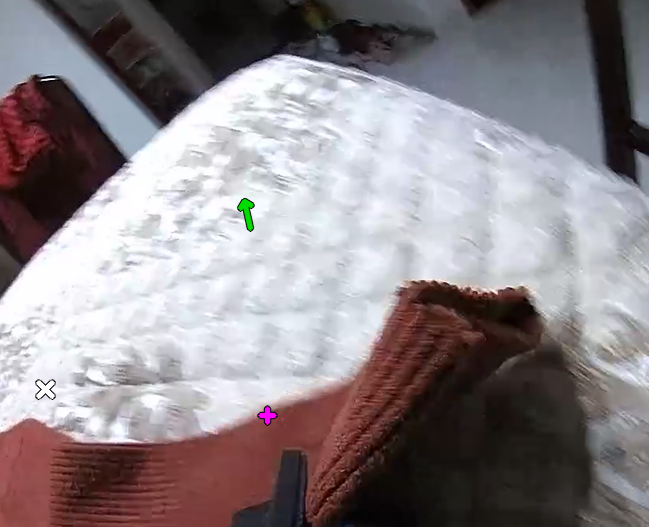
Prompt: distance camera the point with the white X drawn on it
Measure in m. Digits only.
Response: 0.306

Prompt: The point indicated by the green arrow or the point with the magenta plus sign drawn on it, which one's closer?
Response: point with the magenta plus sign drawn on it

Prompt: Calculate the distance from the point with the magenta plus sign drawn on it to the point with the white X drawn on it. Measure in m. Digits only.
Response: 0.229

